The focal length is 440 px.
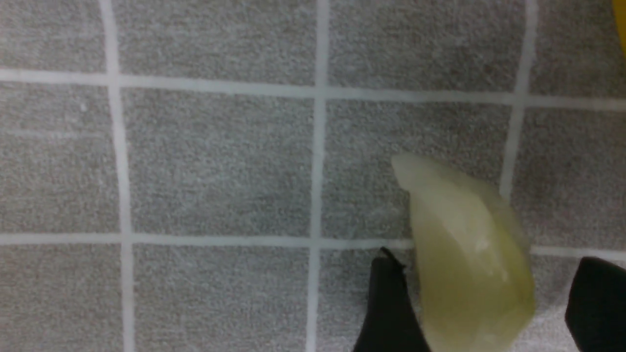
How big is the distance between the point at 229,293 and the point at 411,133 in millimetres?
63

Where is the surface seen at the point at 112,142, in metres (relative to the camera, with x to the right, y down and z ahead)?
(-0.049, -0.009, 0.106)

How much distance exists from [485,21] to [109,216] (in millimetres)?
103

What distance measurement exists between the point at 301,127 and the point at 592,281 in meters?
0.079

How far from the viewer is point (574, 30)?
0.106 metres

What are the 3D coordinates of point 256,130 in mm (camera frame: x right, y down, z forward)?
(-15, -12, 107)

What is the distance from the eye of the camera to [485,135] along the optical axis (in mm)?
111

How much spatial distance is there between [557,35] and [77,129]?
0.381ft

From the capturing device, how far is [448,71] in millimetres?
107

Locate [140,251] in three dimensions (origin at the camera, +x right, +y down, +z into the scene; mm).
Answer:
(-45, 18, 113)

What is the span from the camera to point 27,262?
0.365 feet

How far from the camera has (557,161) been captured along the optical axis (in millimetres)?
115

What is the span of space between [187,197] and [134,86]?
0.029 meters

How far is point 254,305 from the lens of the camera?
119 millimetres

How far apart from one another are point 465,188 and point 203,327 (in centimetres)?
7.7

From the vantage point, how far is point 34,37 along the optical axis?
9.9 cm

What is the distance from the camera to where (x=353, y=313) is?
0.399 ft

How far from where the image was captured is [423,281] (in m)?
0.112
